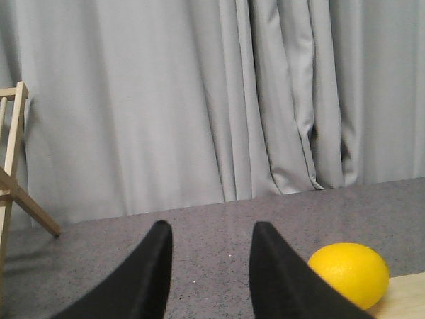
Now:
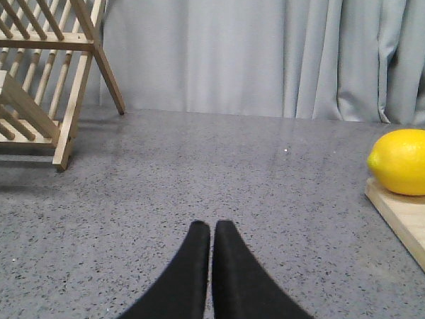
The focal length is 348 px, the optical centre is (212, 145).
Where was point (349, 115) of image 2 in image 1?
[286, 188]
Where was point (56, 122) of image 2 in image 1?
out of view
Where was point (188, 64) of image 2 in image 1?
[121, 167]
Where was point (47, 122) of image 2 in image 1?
out of view
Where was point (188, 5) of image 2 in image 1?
[111, 112]
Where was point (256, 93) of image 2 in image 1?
[194, 184]
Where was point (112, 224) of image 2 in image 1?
out of view
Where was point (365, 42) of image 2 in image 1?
[285, 123]
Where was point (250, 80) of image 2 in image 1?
[186, 173]
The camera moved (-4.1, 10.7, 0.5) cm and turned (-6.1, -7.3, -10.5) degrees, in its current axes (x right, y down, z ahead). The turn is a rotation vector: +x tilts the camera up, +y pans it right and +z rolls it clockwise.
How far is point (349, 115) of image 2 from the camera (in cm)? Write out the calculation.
Match in image 1: (286, 188)
Lens distortion: small
Without the rotation = (286, 188) rotated by (6.1, 7.3, 10.5) degrees = (327, 169)
Disparity in y = 169 - 115 = 54 px
Pixels from centre = 169 - 145 = 24 px
Depth = (focal length · move down - pixels from centre · move ahead) / disparity = (348 · 10.7 - 24 · 0.5) / 54 = (3723.6 - 12) / 54 = 3711.6 / 54 = 68.7 cm
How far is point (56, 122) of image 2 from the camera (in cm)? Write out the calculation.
Match in image 1: out of view, so can't triangulate
Depth ≈ 43.5 cm
